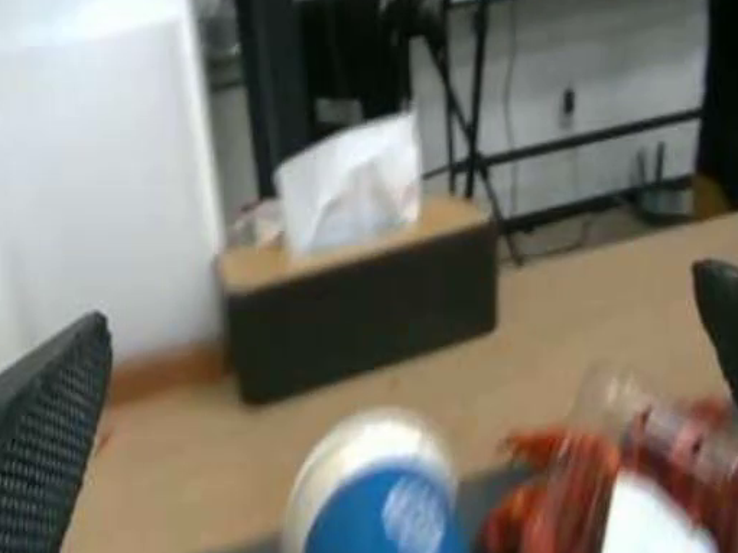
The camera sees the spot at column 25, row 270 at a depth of 55.7 centimetres.
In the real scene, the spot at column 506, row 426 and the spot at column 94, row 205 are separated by 35.1 centimetres, point to point.
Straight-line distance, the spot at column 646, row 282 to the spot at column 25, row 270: 53.6 centimetres.
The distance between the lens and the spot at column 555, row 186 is 276.3 centimetres.
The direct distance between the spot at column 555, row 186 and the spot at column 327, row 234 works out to 233.1 centimetres.
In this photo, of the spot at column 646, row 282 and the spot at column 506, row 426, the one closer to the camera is the spot at column 506, row 426.
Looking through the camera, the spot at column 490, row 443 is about 49.2 centimetres away.
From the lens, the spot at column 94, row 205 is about 56.7 centimetres away.
